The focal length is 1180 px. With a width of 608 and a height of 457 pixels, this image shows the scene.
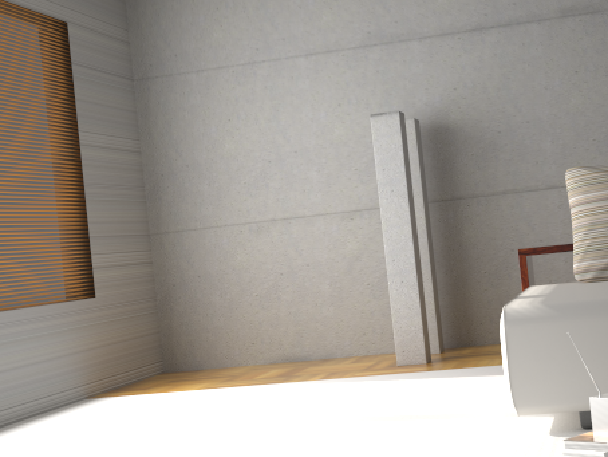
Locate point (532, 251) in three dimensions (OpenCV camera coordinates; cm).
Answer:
(121, 12, 621)

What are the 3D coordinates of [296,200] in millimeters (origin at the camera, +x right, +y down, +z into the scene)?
(-54, -215, 9028)

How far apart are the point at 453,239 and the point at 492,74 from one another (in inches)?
48.9

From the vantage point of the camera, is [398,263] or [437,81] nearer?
[398,263]

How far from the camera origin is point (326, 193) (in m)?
8.97

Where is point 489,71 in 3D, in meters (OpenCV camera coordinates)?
(1.36, -1.15, 8.64)

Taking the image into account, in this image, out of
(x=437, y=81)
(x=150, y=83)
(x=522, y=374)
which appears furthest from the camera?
(x=150, y=83)

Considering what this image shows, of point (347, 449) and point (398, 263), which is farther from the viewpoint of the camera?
point (398, 263)

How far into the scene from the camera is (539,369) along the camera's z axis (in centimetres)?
463

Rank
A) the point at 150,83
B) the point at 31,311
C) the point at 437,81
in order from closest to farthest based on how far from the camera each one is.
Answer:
the point at 31,311
the point at 437,81
the point at 150,83

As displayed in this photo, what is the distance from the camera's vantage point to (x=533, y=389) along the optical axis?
4.64 meters

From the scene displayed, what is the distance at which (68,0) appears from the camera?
8.40 metres

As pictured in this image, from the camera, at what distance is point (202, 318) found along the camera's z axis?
924 cm

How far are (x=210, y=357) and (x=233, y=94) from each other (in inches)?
80.4

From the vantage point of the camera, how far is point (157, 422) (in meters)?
6.36

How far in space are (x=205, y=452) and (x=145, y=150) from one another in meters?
4.53

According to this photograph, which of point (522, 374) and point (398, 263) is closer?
point (522, 374)

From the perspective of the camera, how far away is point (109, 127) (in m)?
8.82

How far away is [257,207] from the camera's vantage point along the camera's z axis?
9109 millimetres

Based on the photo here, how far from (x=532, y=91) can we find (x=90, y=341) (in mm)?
3606

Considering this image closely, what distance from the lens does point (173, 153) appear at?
9.29 meters

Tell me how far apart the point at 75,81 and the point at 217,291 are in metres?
1.97

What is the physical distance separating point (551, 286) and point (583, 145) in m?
2.81
